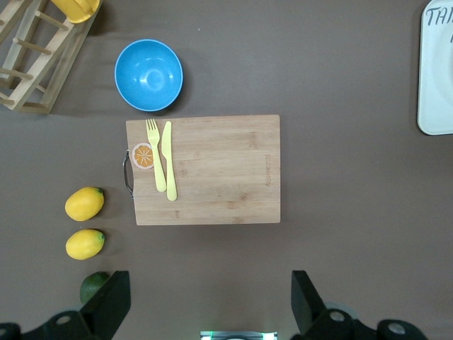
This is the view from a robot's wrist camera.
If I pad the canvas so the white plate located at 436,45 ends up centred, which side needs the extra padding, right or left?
right
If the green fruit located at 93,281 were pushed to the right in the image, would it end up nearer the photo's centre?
yes
